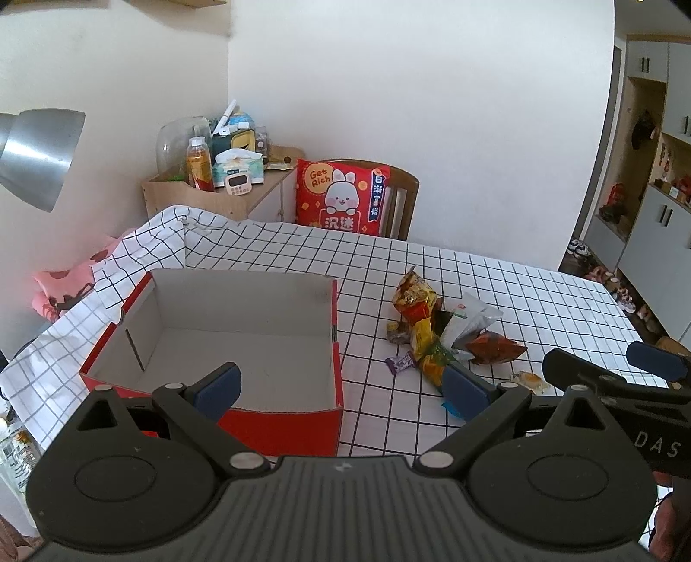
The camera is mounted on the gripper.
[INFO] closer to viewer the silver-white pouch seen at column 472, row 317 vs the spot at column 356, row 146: The silver-white pouch seen at column 472, row 317
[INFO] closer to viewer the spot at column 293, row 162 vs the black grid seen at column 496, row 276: The black grid seen at column 496, row 276
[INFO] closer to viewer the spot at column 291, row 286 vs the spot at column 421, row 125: The spot at column 291, row 286
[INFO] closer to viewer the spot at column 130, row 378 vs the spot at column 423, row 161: The spot at column 130, row 378
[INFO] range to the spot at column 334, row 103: 1109 millimetres
